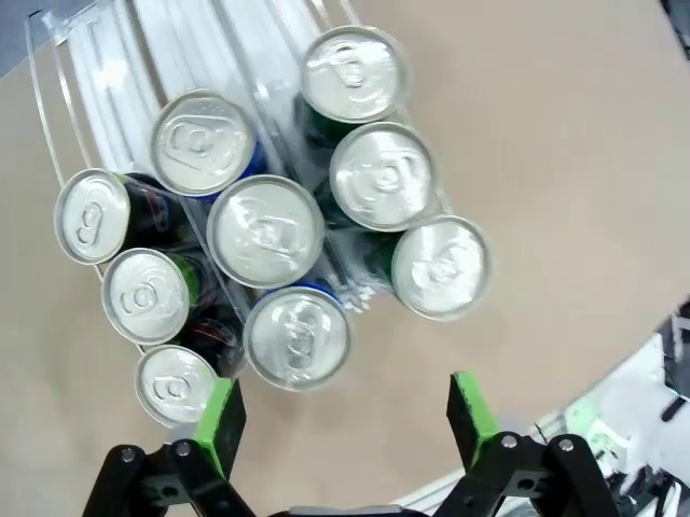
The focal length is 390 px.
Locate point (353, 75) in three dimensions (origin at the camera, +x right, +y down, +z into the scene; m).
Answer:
(0.003, -0.088, 0.171)

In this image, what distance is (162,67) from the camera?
280 mm

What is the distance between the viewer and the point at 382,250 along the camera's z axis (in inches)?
8.34

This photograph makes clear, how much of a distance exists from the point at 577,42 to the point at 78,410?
2.137ft

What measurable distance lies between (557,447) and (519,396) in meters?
0.31

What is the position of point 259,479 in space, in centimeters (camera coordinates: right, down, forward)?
(-8.5, 21.3, 33.2)

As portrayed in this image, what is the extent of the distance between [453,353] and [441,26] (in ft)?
1.00

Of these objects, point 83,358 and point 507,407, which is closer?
point 83,358

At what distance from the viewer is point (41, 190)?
28.0 centimetres

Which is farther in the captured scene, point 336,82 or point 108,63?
point 108,63

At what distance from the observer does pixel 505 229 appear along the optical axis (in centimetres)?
33.4

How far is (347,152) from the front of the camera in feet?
0.57

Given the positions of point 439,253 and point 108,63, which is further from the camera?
point 108,63

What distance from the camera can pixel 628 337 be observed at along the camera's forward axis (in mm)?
371

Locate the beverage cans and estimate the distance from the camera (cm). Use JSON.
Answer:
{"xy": [271, 231], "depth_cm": 17.3}

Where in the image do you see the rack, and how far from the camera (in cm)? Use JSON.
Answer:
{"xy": [81, 65], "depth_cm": 26.9}

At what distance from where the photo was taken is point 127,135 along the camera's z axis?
28.3 centimetres

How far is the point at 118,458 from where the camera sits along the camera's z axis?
0.09 meters

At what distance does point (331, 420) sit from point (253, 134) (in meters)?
0.26
